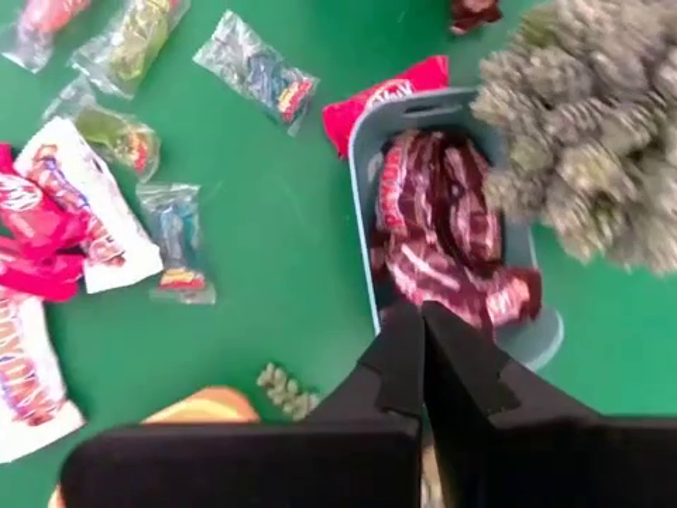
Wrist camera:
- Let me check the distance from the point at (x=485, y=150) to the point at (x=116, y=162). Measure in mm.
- approx. 224 mm
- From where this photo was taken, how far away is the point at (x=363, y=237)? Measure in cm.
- approx. 23.5 cm
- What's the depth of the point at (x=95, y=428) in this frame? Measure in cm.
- approx. 28.8 cm
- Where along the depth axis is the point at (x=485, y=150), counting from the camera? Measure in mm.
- approx. 278 mm
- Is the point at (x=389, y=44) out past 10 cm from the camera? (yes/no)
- yes
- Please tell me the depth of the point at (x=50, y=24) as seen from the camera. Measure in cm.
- approx. 27.3 cm
